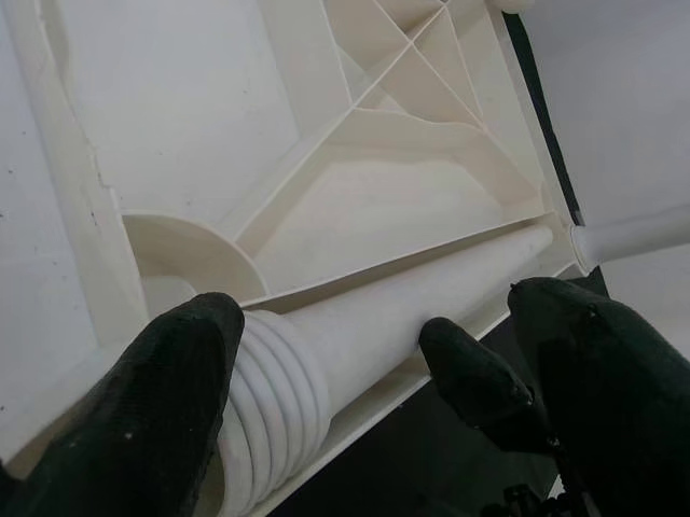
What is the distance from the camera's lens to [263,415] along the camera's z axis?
97mm

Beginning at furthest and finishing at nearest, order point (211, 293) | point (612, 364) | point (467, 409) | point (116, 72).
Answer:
1. point (467, 409)
2. point (116, 72)
3. point (211, 293)
4. point (612, 364)

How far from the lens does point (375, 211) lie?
0.706ft

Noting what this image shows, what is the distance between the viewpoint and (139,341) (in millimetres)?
70

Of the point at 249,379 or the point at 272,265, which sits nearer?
the point at 249,379

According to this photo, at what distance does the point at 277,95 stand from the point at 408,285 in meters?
0.097

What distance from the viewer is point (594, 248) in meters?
0.376

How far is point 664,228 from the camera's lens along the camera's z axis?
364 mm

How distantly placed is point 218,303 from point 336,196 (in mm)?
115

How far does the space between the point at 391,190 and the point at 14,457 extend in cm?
18.6

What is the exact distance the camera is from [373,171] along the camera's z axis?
8.76 inches

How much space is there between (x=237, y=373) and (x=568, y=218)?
0.351m

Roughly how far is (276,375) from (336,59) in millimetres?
148

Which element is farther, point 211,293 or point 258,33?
point 258,33

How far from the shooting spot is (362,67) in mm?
233

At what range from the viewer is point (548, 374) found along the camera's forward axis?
82 mm

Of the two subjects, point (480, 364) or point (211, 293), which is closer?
point (211, 293)

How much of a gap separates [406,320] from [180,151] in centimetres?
10.1

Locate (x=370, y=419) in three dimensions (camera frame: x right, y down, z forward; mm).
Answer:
(7, 53, 150)

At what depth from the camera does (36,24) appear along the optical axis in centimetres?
11.8

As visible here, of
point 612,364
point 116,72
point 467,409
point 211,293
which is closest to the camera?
point 612,364

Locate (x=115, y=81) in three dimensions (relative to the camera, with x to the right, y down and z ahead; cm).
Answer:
(-7.5, -5.8, 13.8)

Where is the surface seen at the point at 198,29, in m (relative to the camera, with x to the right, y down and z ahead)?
(-0.058, -0.090, 0.166)
